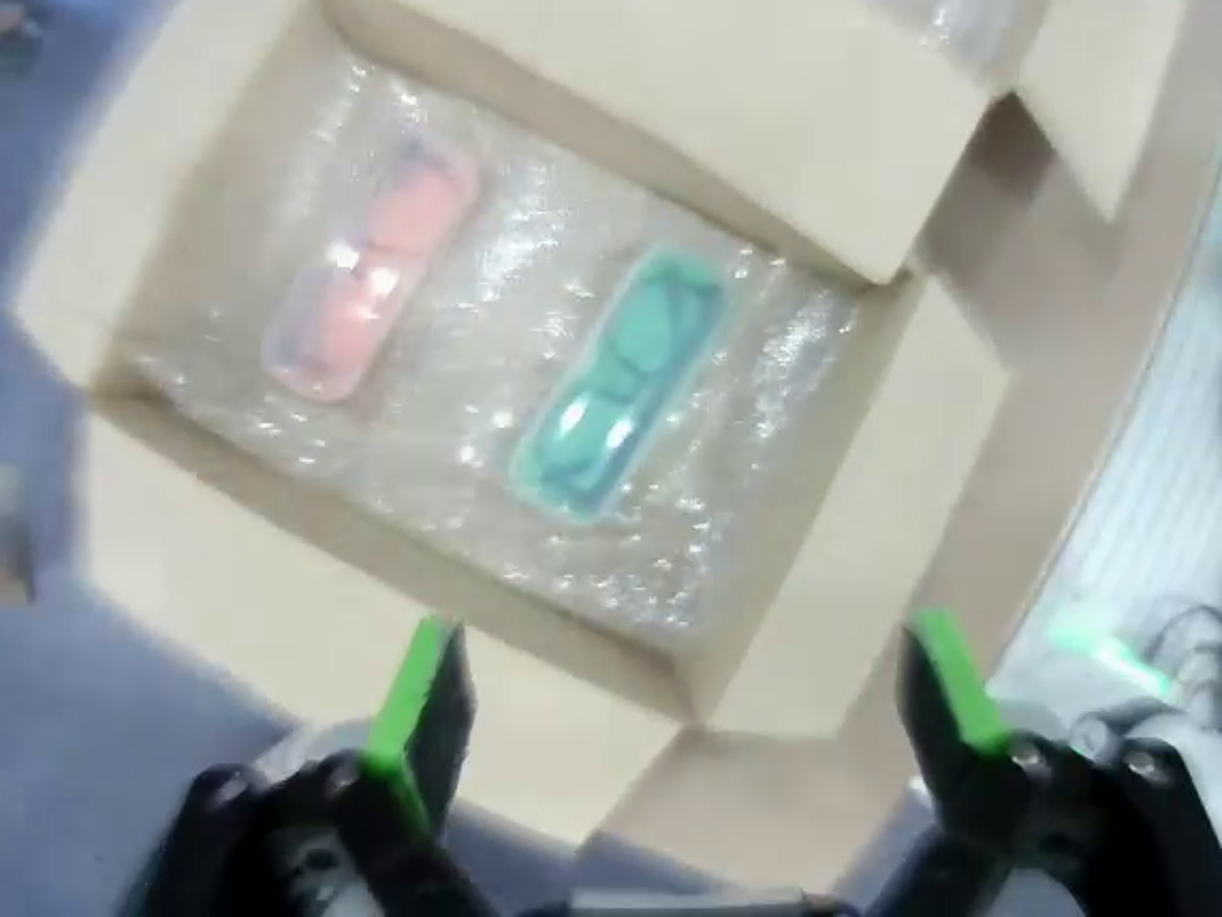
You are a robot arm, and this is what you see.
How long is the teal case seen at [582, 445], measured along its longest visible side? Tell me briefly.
Roughly 6.6in at its longest.
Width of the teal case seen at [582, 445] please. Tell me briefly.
Close to 2.2in.
